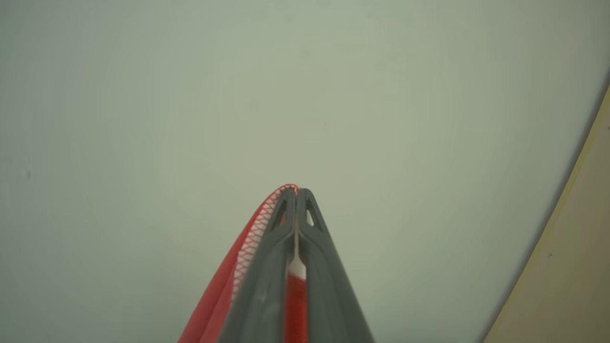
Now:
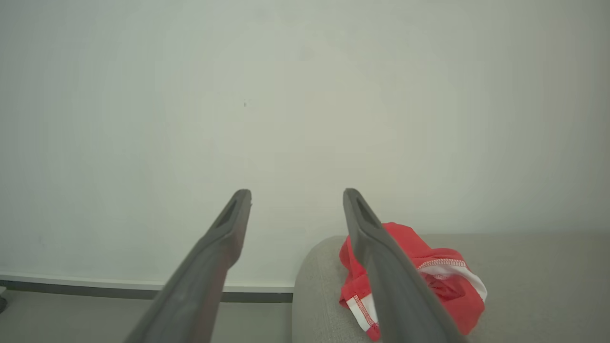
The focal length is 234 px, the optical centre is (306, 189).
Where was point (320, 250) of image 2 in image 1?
out of view
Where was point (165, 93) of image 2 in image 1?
out of view
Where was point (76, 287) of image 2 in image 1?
out of view
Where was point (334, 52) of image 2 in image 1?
[197, 131]
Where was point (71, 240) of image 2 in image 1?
out of view
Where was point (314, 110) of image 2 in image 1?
[156, 194]
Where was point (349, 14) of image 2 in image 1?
[226, 93]
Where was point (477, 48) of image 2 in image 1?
[364, 173]
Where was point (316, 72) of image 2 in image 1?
[167, 148]
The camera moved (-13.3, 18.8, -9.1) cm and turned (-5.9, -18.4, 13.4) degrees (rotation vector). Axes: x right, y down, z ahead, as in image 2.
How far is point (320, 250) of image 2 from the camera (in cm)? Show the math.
Match in image 1: out of view, so can't triangulate
Depth: about 46.7 cm
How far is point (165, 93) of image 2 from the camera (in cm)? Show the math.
Match in image 1: out of view, so can't triangulate
Depth: about 51.2 cm
